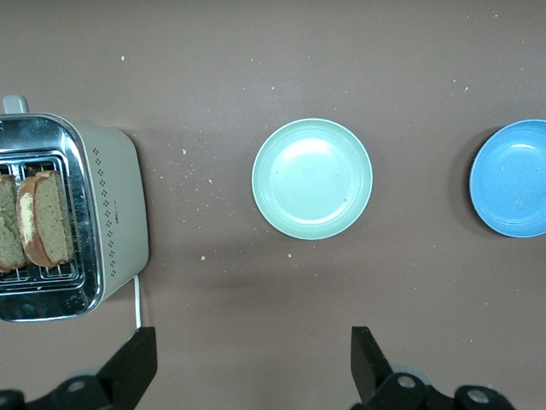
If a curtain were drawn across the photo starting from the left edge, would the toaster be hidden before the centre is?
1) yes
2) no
1
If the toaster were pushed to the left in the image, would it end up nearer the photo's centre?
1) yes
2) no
2
